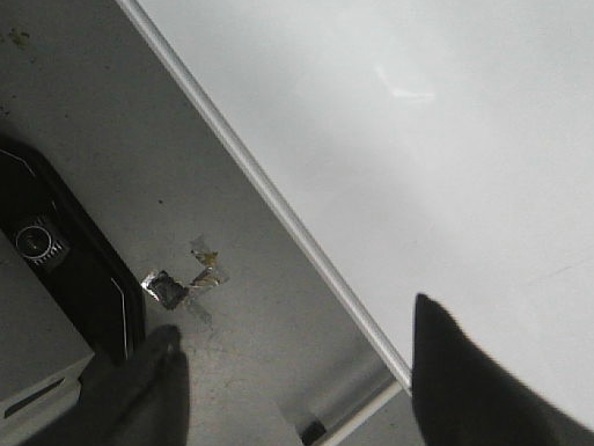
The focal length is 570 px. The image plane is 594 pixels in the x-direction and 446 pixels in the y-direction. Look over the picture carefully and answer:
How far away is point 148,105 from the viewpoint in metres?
1.064

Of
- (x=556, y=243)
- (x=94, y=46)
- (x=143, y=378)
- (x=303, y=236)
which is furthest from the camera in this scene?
(x=94, y=46)

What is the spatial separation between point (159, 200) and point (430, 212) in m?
0.795

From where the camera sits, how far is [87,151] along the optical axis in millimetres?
1047

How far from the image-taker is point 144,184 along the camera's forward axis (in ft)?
3.472

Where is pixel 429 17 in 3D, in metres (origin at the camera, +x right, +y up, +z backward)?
(0.066, 0.102, -0.283)

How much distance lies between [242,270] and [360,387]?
322 millimetres

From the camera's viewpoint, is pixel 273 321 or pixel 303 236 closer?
pixel 303 236

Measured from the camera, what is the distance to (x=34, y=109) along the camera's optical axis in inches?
40.80

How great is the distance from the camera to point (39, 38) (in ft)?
3.426

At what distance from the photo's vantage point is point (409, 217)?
35.4 cm

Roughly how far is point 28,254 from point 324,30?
672 millimetres

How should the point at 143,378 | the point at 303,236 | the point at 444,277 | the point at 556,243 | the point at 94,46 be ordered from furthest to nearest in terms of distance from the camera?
the point at 94,46 > the point at 303,236 > the point at 444,277 > the point at 556,243 > the point at 143,378

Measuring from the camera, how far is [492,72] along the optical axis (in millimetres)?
277

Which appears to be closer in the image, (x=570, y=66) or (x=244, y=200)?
(x=570, y=66)

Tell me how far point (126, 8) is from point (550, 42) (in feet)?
0.966

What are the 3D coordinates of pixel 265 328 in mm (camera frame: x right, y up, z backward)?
(-59, -200, -1088)

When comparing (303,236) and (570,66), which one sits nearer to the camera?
(570,66)

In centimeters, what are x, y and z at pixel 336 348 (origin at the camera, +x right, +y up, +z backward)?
(7.6, -24.1, -110.8)

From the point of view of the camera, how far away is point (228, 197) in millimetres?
1081

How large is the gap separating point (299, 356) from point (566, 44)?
3.002 ft

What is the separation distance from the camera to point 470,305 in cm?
35.9

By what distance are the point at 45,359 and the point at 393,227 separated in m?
0.542
